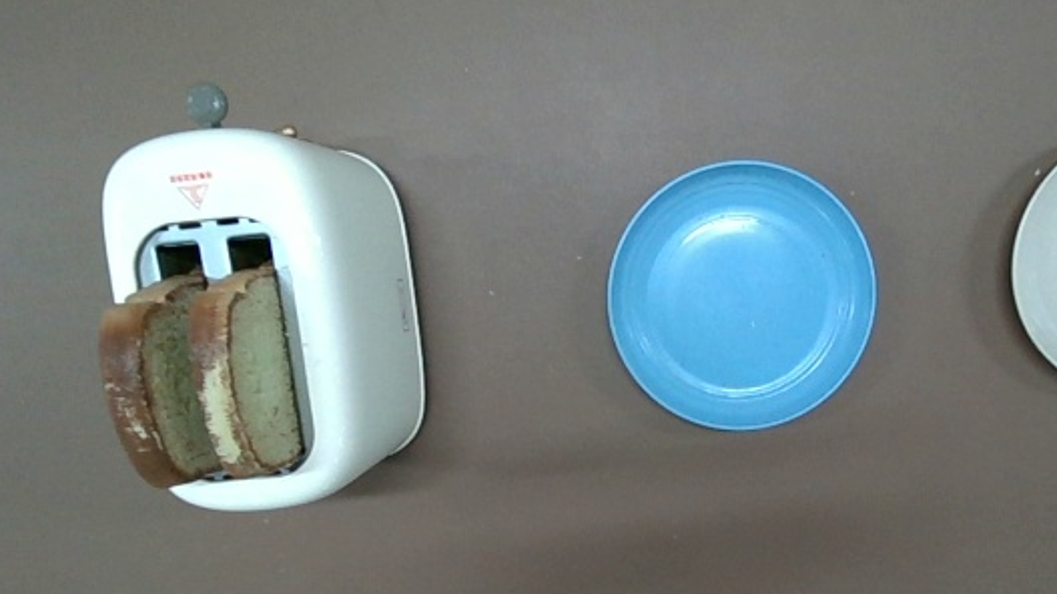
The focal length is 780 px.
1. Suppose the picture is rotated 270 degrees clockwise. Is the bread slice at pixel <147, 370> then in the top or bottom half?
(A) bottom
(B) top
(A)
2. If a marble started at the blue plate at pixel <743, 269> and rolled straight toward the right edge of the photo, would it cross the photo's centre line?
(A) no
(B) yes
(A)
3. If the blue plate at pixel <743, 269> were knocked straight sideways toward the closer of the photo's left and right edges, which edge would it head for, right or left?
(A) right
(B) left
(A)
